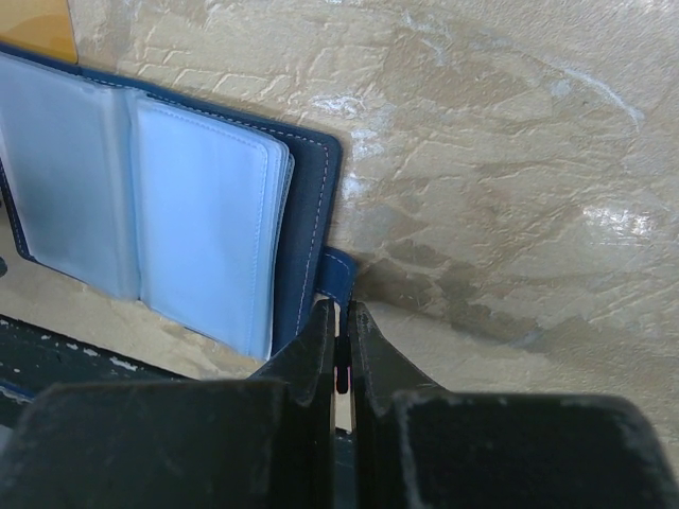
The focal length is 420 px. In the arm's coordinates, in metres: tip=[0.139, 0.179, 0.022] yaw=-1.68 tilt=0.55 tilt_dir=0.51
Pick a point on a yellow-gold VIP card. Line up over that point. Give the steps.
Yellow-gold VIP card: at (36, 25)
Going straight down, the gripper lands at: (356, 292)
Gap right in the image ≈ -0.122 m
Gap up in the image ≈ 0.093 m
Image right, in the arm's axes = (cos(yaw), sin(yaw)) = (cos(-1.68), sin(-1.68)) = (-0.109, -0.994)
Image up, in the arm's axes = (-sin(yaw), cos(yaw)) = (0.994, -0.109)
Move = gap right × image right + gap up × image up = -0.122 × (-0.109, -0.994) + 0.093 × (0.994, -0.109) = (0.106, 0.111) m
Goal = tip + move = (0.139, 0.179) + (0.106, 0.111) = (0.245, 0.290) m
Length of the move = √(0.106² + 0.111²) = 0.153 m
Already lined up (within 0.02 m)? 0.153 ≥ 0.02, so no
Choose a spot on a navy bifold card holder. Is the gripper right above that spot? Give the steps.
Navy bifold card holder: at (187, 206)
Going straight down, the gripper lands at: (356, 292)
Gap right in the image ≈ -0.061 m
Gap up in the image ≈ 0.033 m
Image right, in the arm's axes = (cos(yaw), sin(yaw)) = (cos(-1.68), sin(-1.68)) = (-0.109, -0.994)
Image up, in the arm's axes = (-sin(yaw), cos(yaw)) = (0.994, -0.109)
Move = gap right × image right + gap up × image up = -0.061 × (-0.109, -0.994) + 0.033 × (0.994, -0.109) = (0.039, 0.057) m
Goal = tip + move = (0.139, 0.179) + (0.039, 0.057) = (0.178, 0.236) m
Length of the move = √(0.039² + 0.057²) = 0.069 m
Lined up (within 0.02 m)? 0.069 ≥ 0.02, so no
